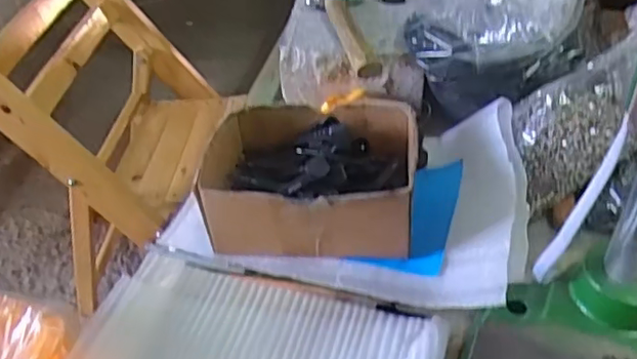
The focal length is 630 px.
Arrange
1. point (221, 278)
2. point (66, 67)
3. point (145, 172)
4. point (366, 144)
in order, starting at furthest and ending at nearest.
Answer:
point (145, 172) > point (66, 67) > point (366, 144) > point (221, 278)

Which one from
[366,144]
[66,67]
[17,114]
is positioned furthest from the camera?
[66,67]

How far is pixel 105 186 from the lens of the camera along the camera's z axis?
878 millimetres

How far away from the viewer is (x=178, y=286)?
47.3 cm

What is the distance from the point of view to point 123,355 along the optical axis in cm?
42.3

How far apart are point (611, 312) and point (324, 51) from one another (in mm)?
328

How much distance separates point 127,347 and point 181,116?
68.3 cm

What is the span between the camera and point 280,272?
1.567 ft

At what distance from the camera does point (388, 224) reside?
0.451 meters

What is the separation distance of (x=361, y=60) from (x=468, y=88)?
4.00 inches

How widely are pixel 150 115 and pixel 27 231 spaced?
0.382 meters

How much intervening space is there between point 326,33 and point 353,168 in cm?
16.6

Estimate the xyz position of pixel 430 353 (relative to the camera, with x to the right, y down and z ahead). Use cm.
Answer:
(7.4, 11.4, 41.0)

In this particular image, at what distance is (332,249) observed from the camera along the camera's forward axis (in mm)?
475

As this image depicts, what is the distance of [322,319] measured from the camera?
1.481 feet

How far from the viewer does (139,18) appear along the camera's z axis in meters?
1.018

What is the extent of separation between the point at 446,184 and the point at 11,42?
0.595 meters

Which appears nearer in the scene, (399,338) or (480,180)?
(399,338)

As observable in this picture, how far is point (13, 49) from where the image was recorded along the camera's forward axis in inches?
31.17

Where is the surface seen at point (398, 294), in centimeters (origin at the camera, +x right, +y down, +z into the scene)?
(5.8, 8.3, 45.2)

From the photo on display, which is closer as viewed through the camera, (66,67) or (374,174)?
(374,174)

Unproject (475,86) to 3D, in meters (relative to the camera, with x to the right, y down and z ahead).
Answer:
(0.141, -0.083, 0.561)
